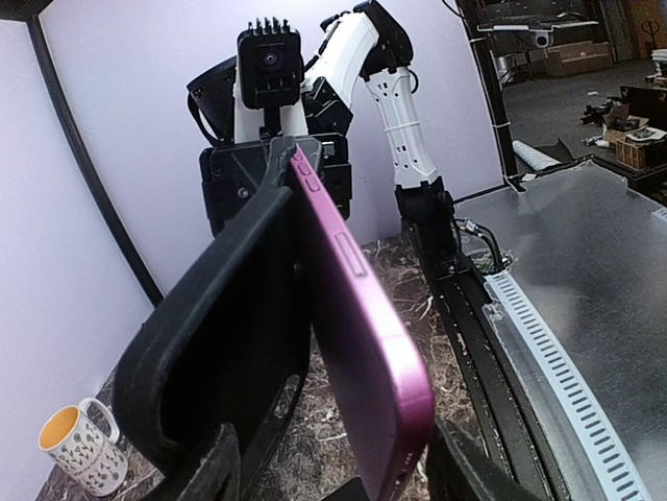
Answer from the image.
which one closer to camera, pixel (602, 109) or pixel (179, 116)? Pixel (179, 116)
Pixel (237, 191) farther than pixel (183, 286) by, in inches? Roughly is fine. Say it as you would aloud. Six inches
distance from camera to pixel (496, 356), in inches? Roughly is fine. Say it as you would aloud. Fifteen inches
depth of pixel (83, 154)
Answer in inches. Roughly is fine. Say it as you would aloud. Thirty-one inches
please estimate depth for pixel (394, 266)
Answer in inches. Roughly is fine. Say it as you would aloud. Twenty-six inches
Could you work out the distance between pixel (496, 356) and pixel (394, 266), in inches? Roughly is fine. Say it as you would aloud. Twelve inches
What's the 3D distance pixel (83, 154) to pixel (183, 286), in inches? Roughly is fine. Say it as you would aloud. Thirty-nine inches
